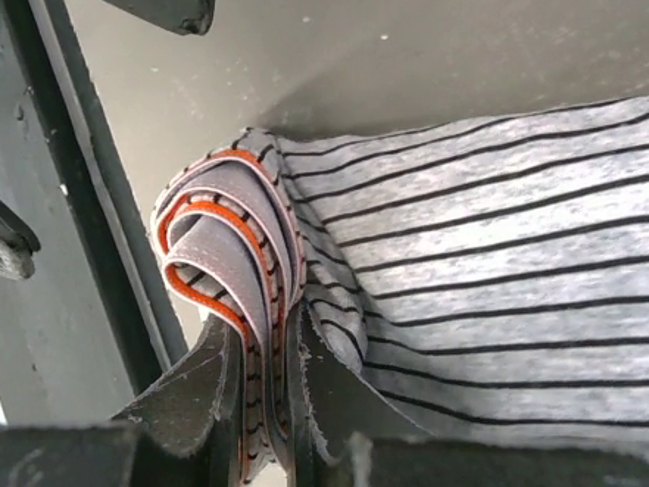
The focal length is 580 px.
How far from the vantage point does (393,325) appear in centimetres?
13.6

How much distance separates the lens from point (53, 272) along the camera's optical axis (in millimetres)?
237

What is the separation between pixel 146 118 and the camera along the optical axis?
185mm

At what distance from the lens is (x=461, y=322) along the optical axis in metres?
0.128

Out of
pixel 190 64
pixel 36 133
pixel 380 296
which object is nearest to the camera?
pixel 380 296

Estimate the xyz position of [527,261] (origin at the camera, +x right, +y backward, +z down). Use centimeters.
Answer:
(4.1, -11.9, 0.4)

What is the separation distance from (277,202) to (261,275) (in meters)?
0.019

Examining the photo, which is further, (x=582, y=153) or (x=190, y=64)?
(x=190, y=64)

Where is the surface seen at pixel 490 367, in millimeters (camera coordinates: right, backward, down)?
(35, -125, 26)

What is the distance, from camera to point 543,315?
0.118 meters

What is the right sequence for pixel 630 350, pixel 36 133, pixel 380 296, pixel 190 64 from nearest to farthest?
pixel 630 350
pixel 380 296
pixel 190 64
pixel 36 133

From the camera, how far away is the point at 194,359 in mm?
101

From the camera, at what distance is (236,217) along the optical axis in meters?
0.122

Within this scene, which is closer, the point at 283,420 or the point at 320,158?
the point at 283,420

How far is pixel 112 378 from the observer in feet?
0.739

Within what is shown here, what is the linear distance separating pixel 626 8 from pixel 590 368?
0.066 m

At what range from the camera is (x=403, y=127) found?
0.436ft

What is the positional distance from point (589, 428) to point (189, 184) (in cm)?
9.6

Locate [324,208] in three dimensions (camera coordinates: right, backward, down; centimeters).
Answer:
(0.0, -14.5, -0.9)

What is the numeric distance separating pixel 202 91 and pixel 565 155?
0.339 ft

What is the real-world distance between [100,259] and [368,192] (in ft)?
0.438

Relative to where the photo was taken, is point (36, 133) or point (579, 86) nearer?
point (579, 86)

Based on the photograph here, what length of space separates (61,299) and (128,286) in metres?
0.033
